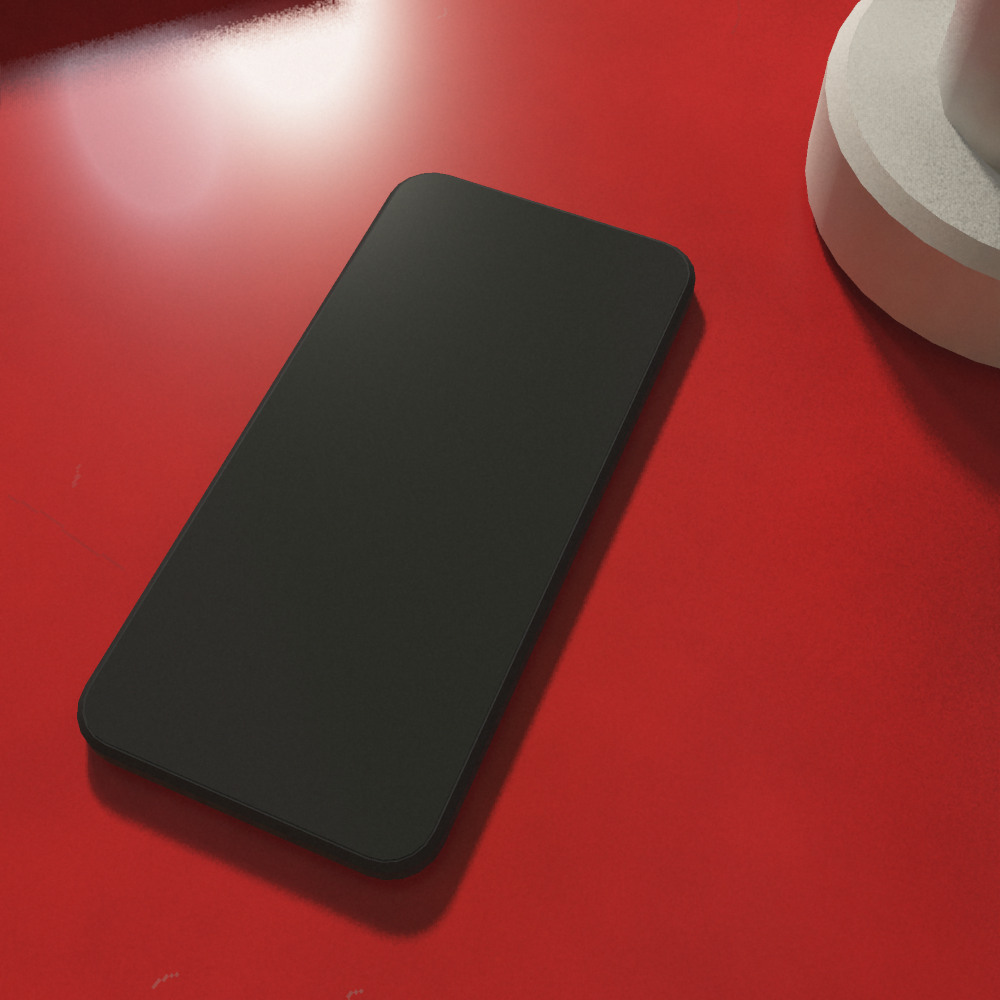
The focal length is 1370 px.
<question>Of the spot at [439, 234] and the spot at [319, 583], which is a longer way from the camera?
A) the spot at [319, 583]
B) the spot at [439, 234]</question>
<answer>B</answer>
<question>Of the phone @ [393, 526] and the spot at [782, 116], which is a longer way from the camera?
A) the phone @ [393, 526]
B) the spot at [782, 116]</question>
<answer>B</answer>
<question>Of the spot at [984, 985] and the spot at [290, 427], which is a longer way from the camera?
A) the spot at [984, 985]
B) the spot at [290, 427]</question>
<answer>B</answer>
